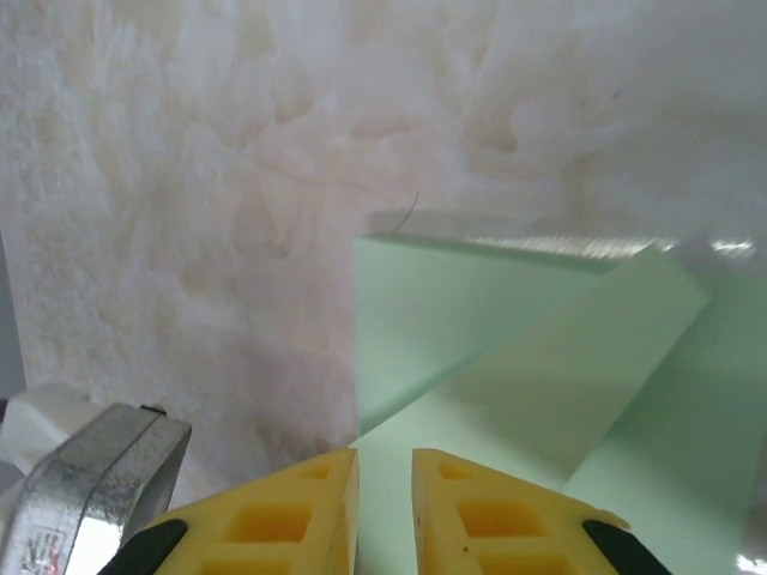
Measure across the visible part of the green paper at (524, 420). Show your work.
Actual size ≈ 3.2 cm
Opposite edges: (482, 356), (564, 482)
Apparent size = √((564 − 482)² + (482 − 356)²) = 150 px
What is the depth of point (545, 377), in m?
0.100
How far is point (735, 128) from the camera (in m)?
0.077
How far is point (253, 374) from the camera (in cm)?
18.6
